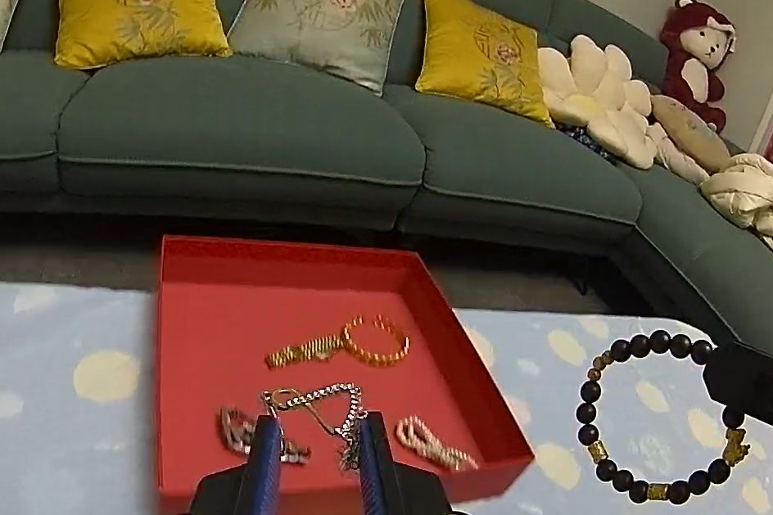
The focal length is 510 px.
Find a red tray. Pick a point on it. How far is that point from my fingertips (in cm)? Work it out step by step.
Where the fingertips would meet: at (322, 439), depth ≈ 13.1 cm
Red tray: at (232, 301), depth ≈ 43.8 cm
Forward = object depth - fingertip depth = 43.8 - 13.1 = 30.7 cm
Right of the fingertips ≈ -8.0 cm
Down from the fingertips ≈ -4.0 cm
Distance = √(forward² + right² + down²) = √(30.7² + (-8.0)² + (-4.0)²) = 32.0 cm
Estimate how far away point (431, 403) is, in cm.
39.9
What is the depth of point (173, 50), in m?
1.021
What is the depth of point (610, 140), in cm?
125.9
